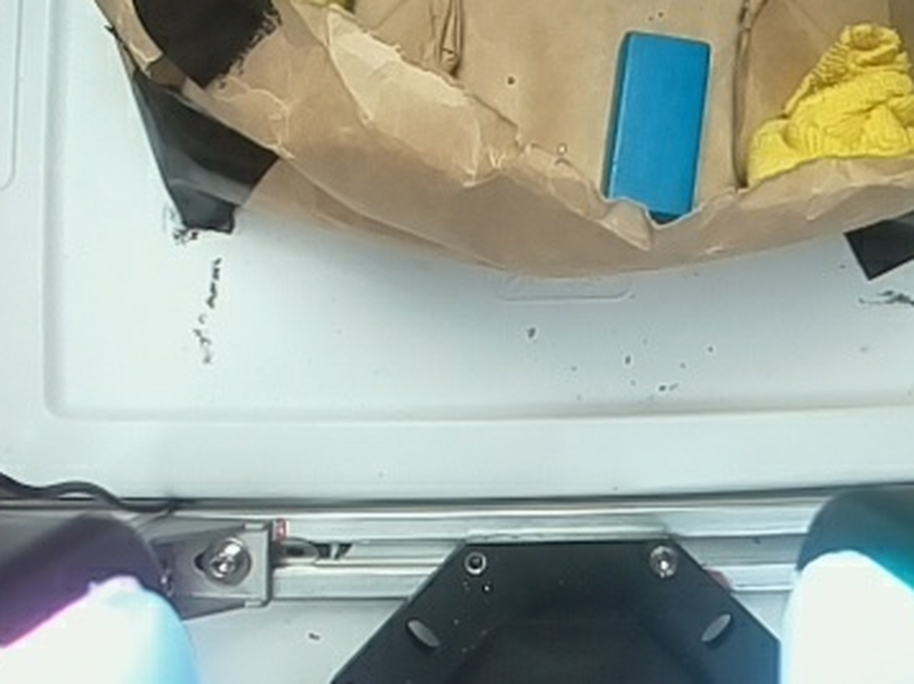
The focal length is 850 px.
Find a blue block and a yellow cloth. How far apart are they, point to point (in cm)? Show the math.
Blue block: pixel (657, 126), depth ≈ 28.5 cm
Yellow cloth: pixel (861, 105), depth ≈ 25.3 cm
Gap in the image plane ≈ 5.5 cm
Depth gap = 28.5 - 25.3 = 3.2 cm
Straight-line distance = sqrt(gap in the image plane^2 + depth gap^2) = sqrt(5.5^2 + 3.2^2) = 6.4 cm
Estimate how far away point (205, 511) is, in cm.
29.0
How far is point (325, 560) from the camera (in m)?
0.284
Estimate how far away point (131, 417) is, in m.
0.291
